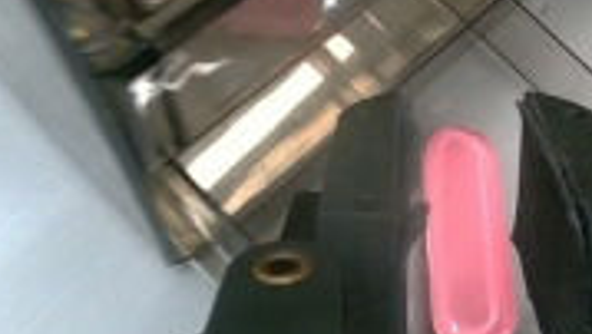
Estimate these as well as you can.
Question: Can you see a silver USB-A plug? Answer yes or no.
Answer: no

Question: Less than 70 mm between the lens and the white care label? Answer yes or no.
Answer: can't see any white care label

